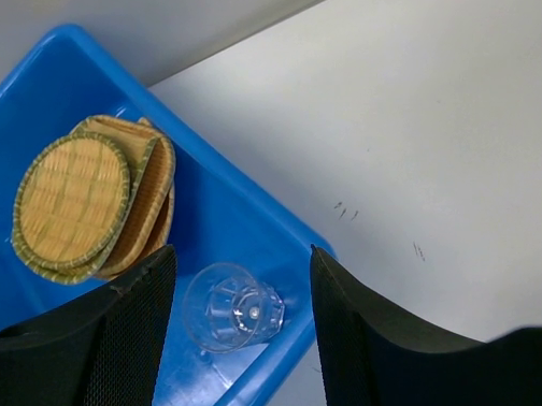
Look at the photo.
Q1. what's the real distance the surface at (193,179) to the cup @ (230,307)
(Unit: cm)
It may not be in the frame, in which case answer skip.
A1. 19.2 centimeters

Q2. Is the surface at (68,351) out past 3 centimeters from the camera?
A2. Yes

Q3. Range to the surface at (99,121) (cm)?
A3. 57.2 centimeters

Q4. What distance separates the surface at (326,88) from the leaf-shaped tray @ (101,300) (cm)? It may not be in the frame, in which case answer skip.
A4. skip

